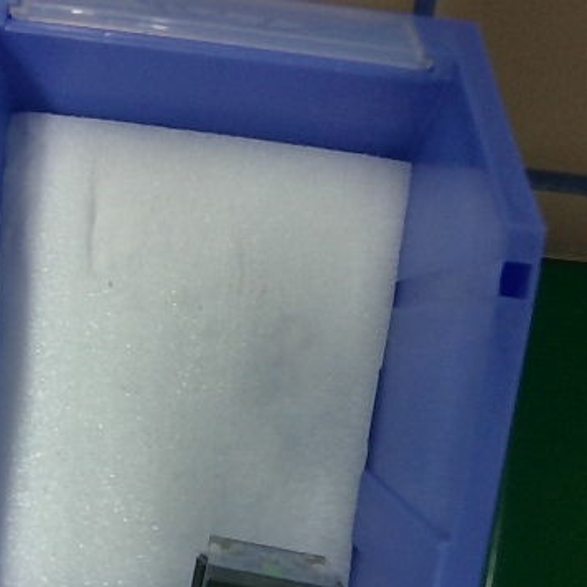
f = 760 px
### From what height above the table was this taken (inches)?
14.3 in

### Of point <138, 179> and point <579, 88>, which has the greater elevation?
Point <138, 179>

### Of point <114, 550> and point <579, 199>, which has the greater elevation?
Point <114, 550>

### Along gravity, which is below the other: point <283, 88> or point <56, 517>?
Point <56, 517>

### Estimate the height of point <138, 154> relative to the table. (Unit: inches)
1.2 in

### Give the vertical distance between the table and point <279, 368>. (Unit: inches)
1.3 in

